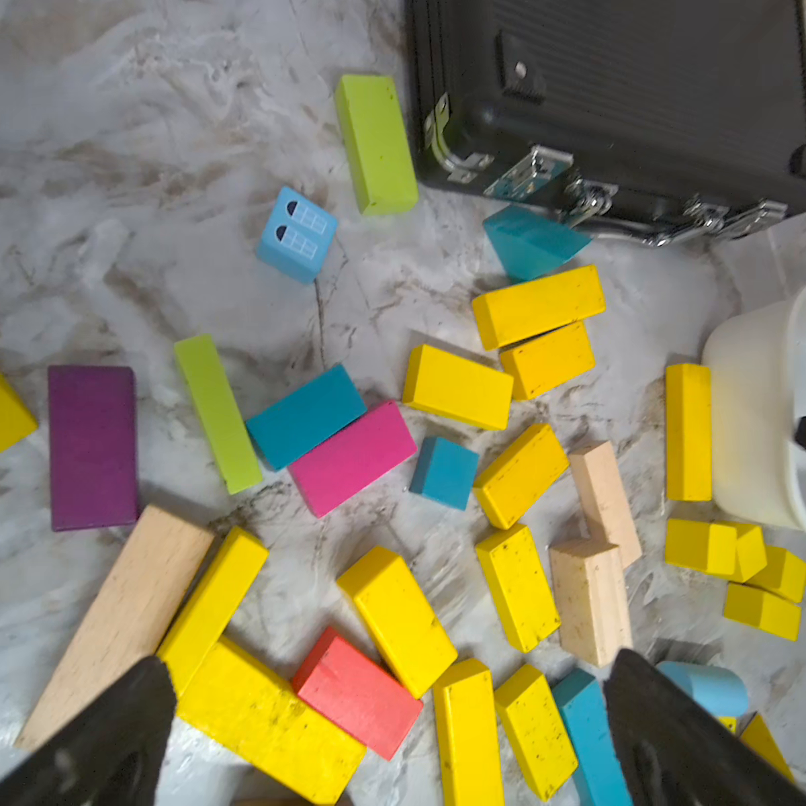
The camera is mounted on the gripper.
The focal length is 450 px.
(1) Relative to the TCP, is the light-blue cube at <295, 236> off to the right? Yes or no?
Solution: no
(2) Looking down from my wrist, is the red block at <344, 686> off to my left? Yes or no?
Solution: yes
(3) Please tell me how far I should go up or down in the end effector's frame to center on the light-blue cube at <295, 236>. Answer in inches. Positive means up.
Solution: 2.5
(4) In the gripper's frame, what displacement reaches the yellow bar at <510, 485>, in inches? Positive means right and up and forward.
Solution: (2.7, -2.3, 5.8)
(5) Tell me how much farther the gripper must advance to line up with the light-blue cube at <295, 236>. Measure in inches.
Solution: 6.2
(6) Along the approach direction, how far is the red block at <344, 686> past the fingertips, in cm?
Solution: 7.3
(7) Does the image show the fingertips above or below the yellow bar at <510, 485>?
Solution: below
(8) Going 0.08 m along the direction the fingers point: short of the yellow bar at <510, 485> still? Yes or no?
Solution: yes
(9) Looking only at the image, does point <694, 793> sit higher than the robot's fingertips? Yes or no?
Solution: no
